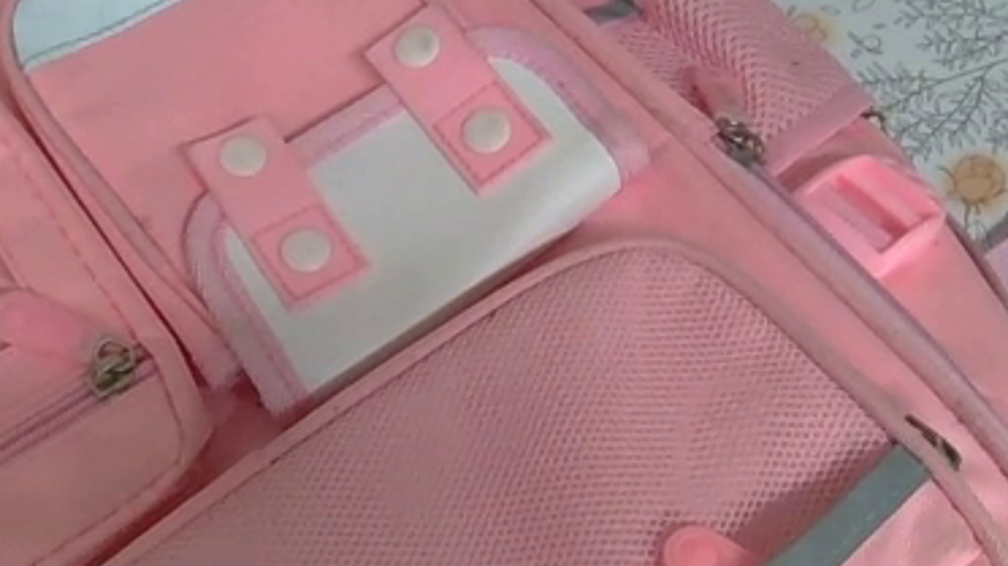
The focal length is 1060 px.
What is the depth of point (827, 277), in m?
0.260
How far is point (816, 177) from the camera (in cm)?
28.4
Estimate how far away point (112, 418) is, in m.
0.252
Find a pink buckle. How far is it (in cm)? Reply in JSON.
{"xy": [873, 207], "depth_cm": 27.8}
